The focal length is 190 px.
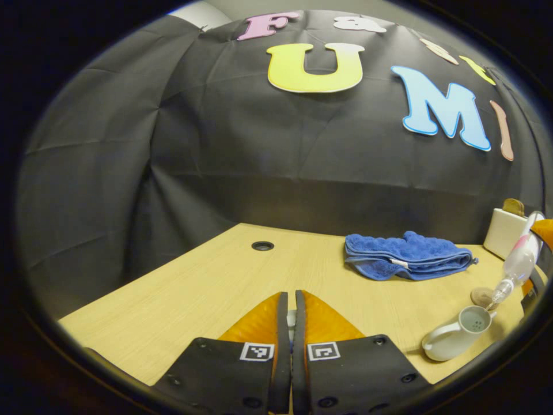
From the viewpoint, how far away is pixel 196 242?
0.653m

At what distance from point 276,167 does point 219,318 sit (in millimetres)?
458

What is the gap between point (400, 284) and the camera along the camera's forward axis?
0.284 meters

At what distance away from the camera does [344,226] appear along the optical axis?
531mm

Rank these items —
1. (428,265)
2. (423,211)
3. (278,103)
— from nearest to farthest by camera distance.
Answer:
1. (428,265)
2. (423,211)
3. (278,103)

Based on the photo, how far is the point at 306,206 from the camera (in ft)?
1.814

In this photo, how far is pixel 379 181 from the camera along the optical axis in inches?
17.86

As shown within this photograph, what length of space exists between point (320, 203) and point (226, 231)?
324 mm

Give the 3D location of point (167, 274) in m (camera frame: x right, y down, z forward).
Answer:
(-0.236, 0.159, 0.319)

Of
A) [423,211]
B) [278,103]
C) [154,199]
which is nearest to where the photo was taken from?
[423,211]

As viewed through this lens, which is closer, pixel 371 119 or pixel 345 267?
pixel 345 267

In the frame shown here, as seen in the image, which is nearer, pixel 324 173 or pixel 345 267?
pixel 345 267

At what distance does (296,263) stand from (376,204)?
29.4 cm

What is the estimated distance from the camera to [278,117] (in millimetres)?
499

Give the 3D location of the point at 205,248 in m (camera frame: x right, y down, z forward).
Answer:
(-0.192, 0.125, 0.461)

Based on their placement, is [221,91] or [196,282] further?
[221,91]

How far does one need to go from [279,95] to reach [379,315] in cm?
67.5

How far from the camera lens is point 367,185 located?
46.8 cm

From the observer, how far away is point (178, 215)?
0.632m

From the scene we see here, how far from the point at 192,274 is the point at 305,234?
37.6 centimetres

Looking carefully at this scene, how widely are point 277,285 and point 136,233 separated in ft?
1.929

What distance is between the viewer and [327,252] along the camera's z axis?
1.500ft

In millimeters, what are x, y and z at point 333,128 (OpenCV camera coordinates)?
(158, -256, 464)
